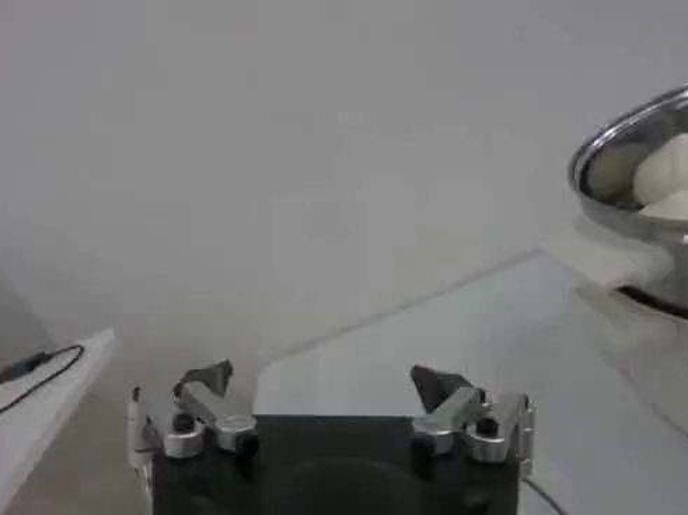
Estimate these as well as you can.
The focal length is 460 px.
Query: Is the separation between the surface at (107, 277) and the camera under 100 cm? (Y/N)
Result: Y
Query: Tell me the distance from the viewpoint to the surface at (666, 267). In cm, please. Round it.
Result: It's about 31 cm away.
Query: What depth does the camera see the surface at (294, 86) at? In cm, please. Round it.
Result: That's 63 cm.
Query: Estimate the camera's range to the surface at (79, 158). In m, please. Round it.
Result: Its depth is about 0.65 m.
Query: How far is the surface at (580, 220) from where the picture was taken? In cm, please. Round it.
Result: Approximately 37 cm.
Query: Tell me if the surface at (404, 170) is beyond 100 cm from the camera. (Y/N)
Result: N
